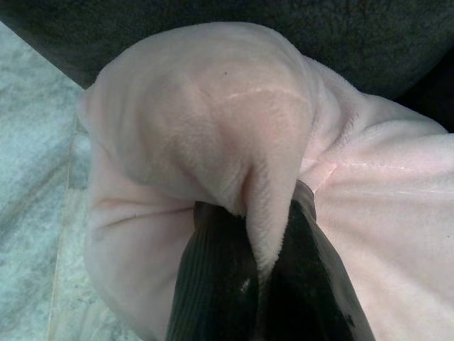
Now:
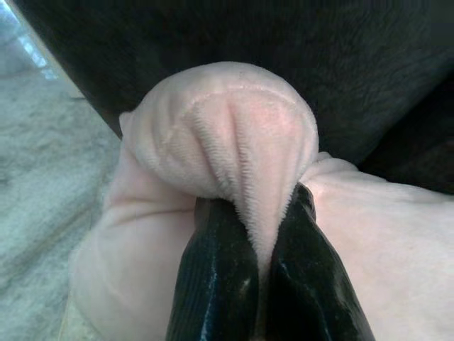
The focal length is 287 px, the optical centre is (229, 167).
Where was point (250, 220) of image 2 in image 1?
moved
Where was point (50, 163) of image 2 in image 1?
[11, 112]
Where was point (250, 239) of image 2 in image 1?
moved
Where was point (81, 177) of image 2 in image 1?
[51, 126]
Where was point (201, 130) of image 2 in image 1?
moved
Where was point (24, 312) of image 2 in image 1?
[10, 278]
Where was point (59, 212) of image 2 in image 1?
[31, 169]
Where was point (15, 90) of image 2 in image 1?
out of view
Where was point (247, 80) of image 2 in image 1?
moved
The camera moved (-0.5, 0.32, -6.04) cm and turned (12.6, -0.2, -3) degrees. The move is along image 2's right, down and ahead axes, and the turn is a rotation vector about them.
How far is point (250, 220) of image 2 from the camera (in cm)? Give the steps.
In image 1: it moved, so can't triangulate
Estimated depth ~ 6.2 cm
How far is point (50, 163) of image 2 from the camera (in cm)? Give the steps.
In image 1: (11, 112)
Lens distortion: small
With the camera's turn undone = (11, 112) rotated by (-12.6, 0.2, 3) degrees = (19, 165)
Parallax in x = 19 - 50 = -31 px
Pixels from centre = 19 - 229 = -210 px
Depth = (focal length * move right - pixels from centre * move ahead) / parallax = (287 * (-0.5) - (-210) * (-6.04)) / (-31) = (-143.5 - 1268.4) / (-31) = -1411.9 / (-31) = 45.5 cm
